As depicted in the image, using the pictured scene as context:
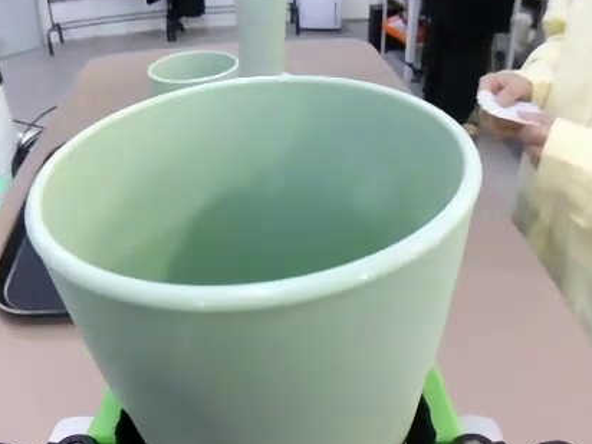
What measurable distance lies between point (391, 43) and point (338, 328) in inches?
148.27

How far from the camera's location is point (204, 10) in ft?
12.620

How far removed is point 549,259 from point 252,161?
2.111 ft

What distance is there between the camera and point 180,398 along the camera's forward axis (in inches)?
2.92

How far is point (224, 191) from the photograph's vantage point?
12.8cm

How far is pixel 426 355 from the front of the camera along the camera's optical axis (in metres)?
0.088

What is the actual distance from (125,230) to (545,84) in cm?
67.6

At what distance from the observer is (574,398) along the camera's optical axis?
0.358m

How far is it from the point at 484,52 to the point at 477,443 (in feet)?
8.329

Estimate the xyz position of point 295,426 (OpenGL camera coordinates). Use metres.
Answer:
(0.000, -0.032, -0.077)

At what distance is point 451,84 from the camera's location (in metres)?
2.381

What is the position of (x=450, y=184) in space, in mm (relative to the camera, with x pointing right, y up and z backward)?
(29, 7, -93)

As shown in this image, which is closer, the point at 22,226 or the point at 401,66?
the point at 22,226

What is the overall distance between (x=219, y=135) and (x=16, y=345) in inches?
14.73

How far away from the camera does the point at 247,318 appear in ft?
0.202

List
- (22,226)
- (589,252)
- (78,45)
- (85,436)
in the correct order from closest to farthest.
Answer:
(85,436), (22,226), (589,252), (78,45)

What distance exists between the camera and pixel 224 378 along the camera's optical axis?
69 mm

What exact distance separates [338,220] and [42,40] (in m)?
4.619

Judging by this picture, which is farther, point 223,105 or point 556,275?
point 556,275

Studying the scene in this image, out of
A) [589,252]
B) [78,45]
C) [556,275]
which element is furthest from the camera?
[78,45]

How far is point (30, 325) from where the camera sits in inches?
16.33

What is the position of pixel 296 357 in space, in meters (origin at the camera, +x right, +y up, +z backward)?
(0.000, -0.018, -0.067)

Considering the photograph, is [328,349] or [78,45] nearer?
[328,349]
